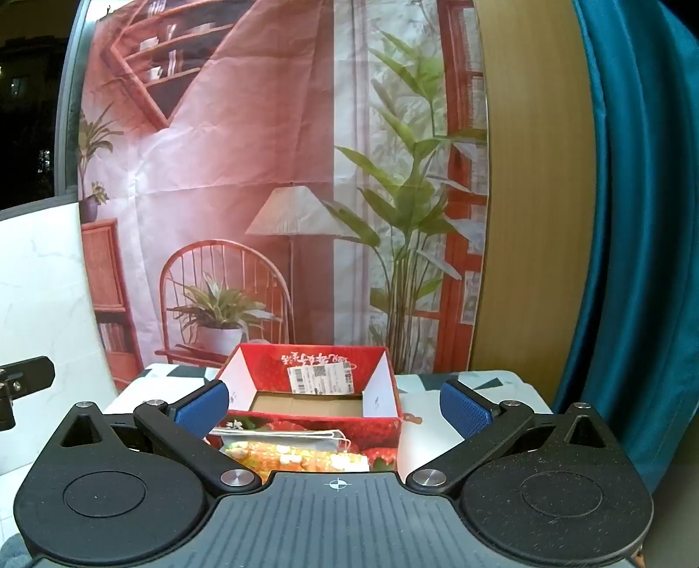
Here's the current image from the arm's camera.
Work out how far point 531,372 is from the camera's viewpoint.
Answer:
Roughly 82.6 cm from the viewpoint.
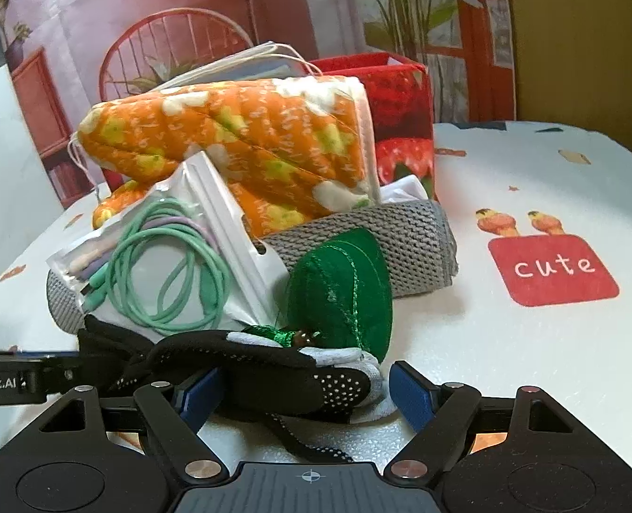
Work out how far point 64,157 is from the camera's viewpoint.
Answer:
Roughly 78.9 cm from the viewpoint.
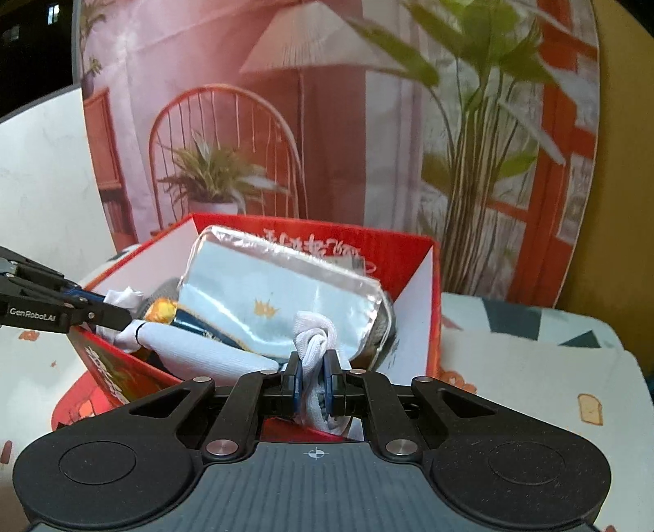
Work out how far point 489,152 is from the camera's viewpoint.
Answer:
Roughly 38.5 cm from the viewpoint.
